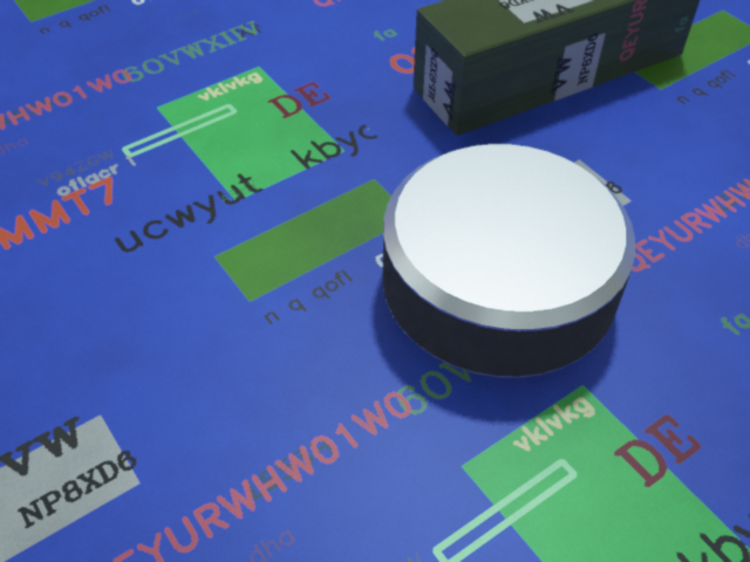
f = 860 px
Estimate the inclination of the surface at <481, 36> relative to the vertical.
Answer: 90°
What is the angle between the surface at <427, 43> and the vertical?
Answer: 0°
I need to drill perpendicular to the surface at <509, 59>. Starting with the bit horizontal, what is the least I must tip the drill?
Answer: 0°
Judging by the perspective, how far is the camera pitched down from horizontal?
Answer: 50°
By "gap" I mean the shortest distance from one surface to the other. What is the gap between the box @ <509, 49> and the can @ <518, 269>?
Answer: 1.6 inches
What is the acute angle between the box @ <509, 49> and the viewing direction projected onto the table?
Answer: 61°
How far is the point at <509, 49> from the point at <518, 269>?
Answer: 4.5 inches
